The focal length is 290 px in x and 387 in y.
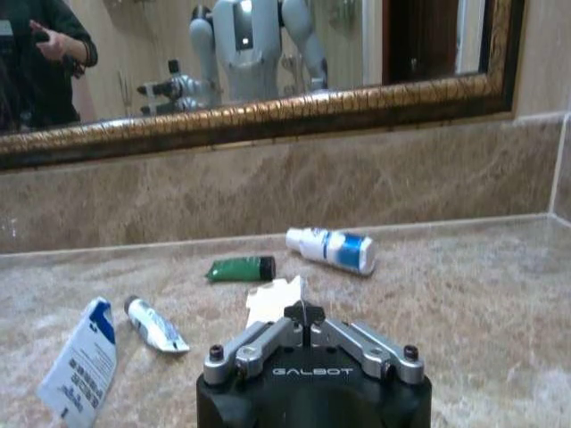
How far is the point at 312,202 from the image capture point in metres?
0.500

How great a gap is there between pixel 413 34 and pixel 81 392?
1465 mm

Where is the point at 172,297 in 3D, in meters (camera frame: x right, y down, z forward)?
(-0.158, 0.079, 0.403)

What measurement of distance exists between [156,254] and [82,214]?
0.176m

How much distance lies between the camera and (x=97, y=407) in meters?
0.265

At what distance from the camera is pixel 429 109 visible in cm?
44.2

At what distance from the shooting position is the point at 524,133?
429 millimetres

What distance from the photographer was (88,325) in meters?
0.295

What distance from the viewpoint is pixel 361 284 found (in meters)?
0.372

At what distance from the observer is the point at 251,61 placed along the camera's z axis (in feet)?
3.767

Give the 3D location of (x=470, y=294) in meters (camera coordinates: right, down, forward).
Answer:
(0.212, 0.063, 0.330)

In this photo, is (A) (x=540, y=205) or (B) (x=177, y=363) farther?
(A) (x=540, y=205)

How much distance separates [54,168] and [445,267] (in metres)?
0.682

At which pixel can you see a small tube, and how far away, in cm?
(153, 324), 32.7 cm

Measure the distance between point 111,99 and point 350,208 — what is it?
2.202m

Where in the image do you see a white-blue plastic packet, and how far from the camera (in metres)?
[82, 360], 0.270 metres

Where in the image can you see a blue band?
(350, 251)

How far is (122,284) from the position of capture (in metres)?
0.448

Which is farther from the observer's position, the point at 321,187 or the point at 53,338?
the point at 321,187

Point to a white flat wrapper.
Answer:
[271,300]

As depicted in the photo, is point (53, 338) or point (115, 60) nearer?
point (53, 338)
